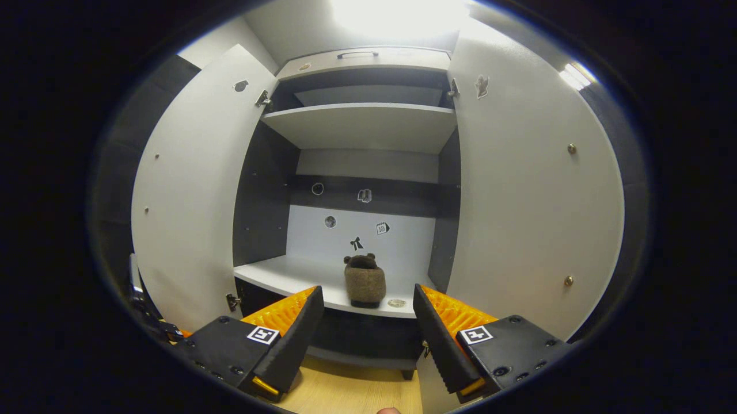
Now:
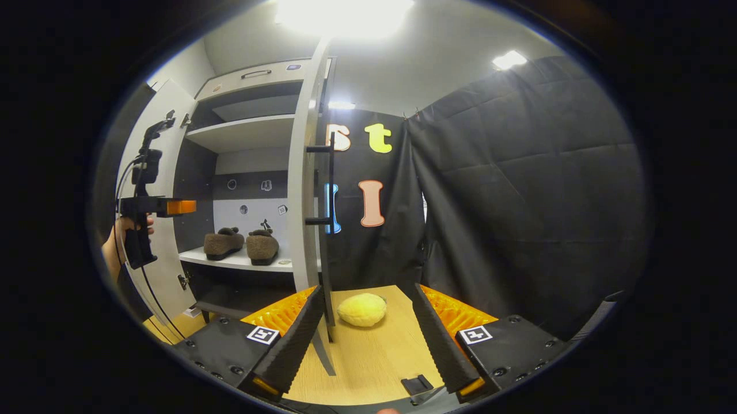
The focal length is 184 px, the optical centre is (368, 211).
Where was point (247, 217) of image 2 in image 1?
[334, 231]
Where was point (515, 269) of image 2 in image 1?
out of view
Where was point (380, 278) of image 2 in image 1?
hidden
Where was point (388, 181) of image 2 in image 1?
hidden
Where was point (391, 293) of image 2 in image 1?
hidden
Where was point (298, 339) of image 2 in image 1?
on the gripper
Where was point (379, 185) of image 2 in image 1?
hidden
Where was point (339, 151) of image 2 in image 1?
hidden
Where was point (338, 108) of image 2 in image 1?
hidden
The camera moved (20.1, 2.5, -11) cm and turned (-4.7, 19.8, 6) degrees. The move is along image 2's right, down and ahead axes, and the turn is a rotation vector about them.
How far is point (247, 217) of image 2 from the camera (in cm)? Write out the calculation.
In image 1: (334, 231)
Lens distortion: too large to triangulate
Depth by eye ~ 66.7 cm
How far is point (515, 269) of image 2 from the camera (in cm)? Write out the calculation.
In image 1: out of view, so can't triangulate
Depth by eye ~ 54.4 cm
